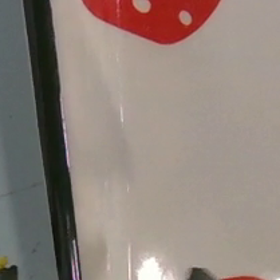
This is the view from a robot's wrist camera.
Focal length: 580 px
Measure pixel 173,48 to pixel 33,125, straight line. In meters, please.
They're about 0.040 meters apart.
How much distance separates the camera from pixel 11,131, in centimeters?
Close to 14.3 centimeters.
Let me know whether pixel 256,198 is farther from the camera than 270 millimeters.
no
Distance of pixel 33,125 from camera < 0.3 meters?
yes
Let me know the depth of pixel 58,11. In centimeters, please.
Depth: 13.4 centimeters.
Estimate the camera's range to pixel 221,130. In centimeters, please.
About 16.6 centimeters.
